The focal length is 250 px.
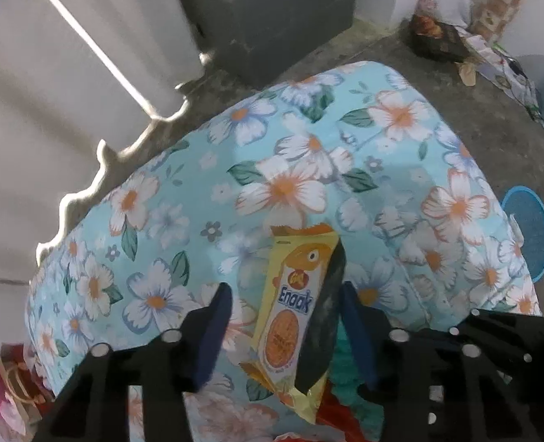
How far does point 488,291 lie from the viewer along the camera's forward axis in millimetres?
158

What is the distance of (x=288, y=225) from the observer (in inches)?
7.51

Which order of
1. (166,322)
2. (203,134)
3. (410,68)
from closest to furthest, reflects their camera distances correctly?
(166,322), (203,134), (410,68)

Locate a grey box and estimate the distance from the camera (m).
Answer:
(273,17), 0.551 m

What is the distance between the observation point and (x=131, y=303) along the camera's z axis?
197mm

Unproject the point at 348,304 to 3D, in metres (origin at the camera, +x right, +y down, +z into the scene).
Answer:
(0.031, 0.035, 0.097)

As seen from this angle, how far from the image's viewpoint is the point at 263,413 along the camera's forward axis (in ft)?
0.533

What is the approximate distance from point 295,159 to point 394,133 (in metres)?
0.095

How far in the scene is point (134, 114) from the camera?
29.74 inches

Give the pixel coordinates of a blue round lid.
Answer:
(528, 232)

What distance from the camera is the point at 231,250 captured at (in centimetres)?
19.4

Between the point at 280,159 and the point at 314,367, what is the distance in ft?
0.518

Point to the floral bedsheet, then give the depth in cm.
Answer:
(285, 161), 20.3 cm

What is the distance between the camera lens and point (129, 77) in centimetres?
62.8

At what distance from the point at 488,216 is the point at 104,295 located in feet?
1.238

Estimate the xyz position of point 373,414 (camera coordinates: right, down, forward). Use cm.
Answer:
(6.2, 12.2, 11.5)

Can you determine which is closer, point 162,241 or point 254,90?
point 162,241

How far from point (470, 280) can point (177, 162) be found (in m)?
0.283

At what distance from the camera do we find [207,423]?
16.5 centimetres

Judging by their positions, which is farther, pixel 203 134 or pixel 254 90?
pixel 254 90
